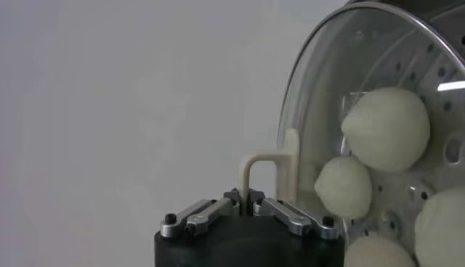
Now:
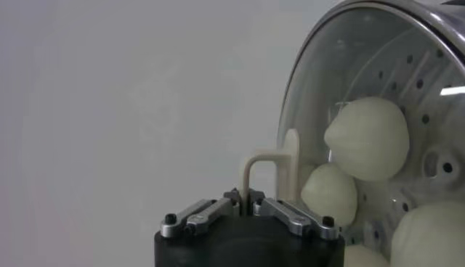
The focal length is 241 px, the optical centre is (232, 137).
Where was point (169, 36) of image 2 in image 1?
[179, 29]
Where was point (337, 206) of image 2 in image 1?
[351, 198]
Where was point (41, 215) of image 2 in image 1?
[48, 206]
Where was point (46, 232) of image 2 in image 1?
[53, 224]
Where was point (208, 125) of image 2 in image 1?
[216, 119]
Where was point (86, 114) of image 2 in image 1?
[95, 106]
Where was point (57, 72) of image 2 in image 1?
[66, 64]
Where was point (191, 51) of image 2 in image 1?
[200, 44]
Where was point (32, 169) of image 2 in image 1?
[40, 160]
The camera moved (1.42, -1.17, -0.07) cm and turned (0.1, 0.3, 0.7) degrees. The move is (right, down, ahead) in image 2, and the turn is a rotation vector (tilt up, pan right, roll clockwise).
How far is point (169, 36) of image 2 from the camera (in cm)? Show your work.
Match in image 1: (179, 29)
Lens distortion: small
Corrected for the turn = (179, 29) rotated by (-0.1, -0.3, -0.7) degrees = (176, 30)
Disparity in x = 176 - 169 = 7 px, too small to triangulate
Estimated depth ≈ 46.6 cm
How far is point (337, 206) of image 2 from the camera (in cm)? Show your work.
Match in image 1: (351, 198)
Lens distortion: small
Corrected for the turn = (351, 198) rotated by (-0.1, -0.3, -0.7) degrees = (350, 197)
Disparity in x = 350 - 337 = 13 px
Pixels from centre = 350 - 232 = 118 px
Depth = (focal length × move right - pixels from centre × move ahead) / disparity = (241 × 1.42 - 118 × (-0.07)) / 13 = (342.22 - (-8.26)) / 13 = 350.48 / 13 = 27.0 cm
